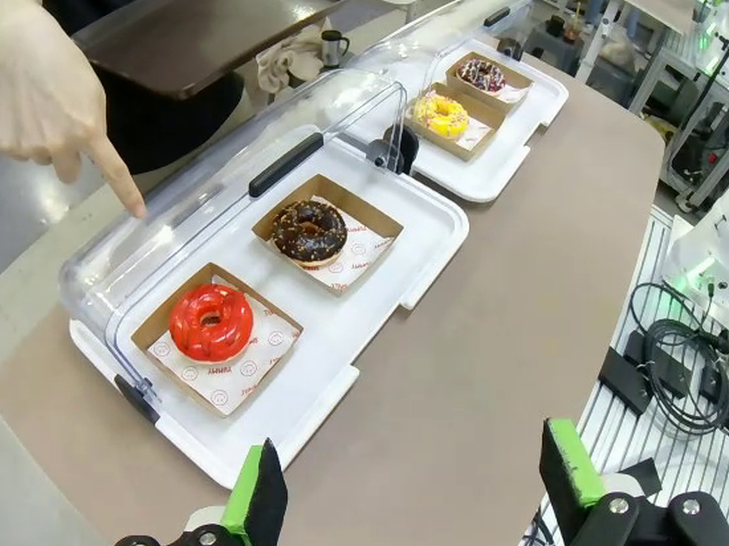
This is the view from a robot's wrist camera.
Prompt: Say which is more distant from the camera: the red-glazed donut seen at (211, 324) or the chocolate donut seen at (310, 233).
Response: the chocolate donut

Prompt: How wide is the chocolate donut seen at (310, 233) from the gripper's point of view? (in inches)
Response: 3.6 in

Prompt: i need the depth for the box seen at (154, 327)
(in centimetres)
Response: 49.3 cm

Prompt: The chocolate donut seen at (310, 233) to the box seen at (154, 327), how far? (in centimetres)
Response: 21.5 cm

